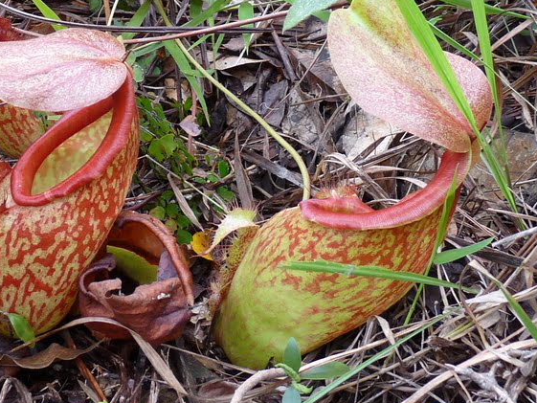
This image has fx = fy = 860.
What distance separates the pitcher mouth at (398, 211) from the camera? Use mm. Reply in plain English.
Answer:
The distance from the camera to the pitcher mouth at (398, 211) is 350 mm.
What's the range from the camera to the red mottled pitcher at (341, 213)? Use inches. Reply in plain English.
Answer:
The red mottled pitcher at (341, 213) lies at roughly 14.3 in from the camera.
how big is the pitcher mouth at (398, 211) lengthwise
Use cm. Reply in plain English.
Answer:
The longest visible dimension of the pitcher mouth at (398, 211) is 7.2 cm.
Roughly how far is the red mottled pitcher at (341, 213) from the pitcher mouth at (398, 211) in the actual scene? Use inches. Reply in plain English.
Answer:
Going straight from the red mottled pitcher at (341, 213) to the pitcher mouth at (398, 211) covers 1.0 in.
